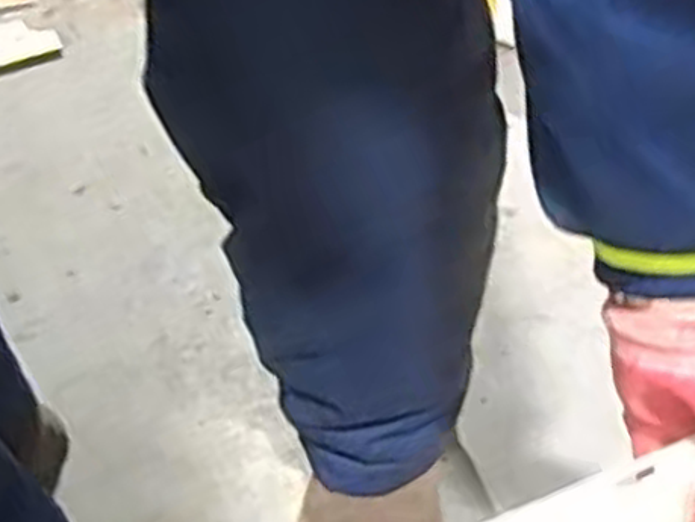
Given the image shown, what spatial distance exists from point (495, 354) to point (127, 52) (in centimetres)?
65.0

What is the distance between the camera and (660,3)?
0.296 meters

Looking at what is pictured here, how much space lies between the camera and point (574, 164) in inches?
13.66

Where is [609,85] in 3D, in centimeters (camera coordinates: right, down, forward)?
(8.2, -5.5, 32.1)

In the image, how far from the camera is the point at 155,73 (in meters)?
0.532

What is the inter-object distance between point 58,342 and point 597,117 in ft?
2.438

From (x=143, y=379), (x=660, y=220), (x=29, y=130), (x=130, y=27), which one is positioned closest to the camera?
(x=660, y=220)

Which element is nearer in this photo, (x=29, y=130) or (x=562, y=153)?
(x=562, y=153)

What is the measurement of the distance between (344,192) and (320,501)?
334 mm

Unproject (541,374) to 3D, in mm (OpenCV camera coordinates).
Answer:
(167, 98, 875)

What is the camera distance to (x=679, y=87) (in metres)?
0.306

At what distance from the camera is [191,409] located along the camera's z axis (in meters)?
0.906

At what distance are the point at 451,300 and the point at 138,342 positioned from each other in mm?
433

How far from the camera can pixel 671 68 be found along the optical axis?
304 millimetres

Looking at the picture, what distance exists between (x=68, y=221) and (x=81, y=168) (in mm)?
71

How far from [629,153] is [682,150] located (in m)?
0.018

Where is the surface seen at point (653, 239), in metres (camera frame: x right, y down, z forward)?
(0.108, -0.008, 0.356)

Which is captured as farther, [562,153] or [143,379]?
[143,379]

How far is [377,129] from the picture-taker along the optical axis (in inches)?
18.21

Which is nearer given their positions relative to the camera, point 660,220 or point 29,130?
point 660,220

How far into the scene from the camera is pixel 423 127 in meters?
0.479

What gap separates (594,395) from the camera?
85.7 centimetres

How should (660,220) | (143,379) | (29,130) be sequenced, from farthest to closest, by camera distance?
(29,130), (143,379), (660,220)
